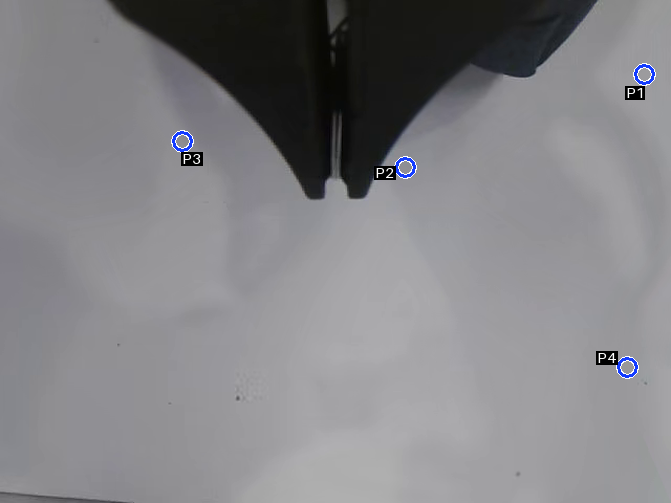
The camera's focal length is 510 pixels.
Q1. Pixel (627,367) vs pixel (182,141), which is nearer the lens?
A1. Pixel (182,141)

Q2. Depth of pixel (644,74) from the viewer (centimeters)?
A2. 24.5 cm

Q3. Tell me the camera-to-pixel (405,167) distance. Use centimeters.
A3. 23.6 cm

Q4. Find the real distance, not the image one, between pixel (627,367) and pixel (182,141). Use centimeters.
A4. 25.4 cm

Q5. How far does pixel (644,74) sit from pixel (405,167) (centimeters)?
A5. 12.3 cm

